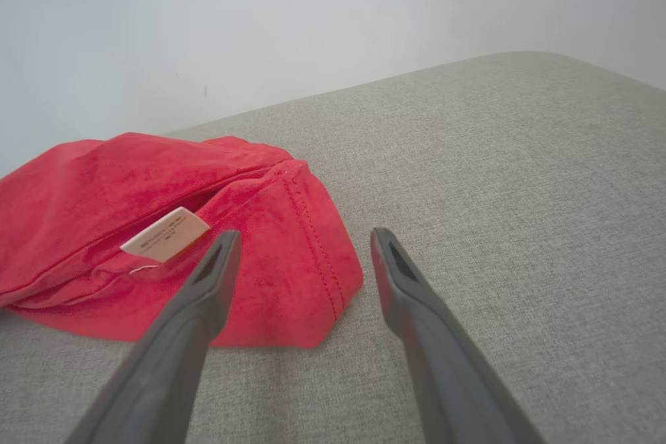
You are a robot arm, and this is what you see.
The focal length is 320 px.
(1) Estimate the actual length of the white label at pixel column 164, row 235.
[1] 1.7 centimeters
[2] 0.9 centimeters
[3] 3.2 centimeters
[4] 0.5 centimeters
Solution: [3]
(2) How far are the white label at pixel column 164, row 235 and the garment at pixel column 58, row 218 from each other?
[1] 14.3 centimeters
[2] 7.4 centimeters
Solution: [2]
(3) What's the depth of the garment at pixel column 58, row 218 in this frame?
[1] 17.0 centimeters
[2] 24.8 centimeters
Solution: [1]
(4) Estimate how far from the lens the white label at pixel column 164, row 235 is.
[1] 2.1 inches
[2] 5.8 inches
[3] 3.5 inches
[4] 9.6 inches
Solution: [2]
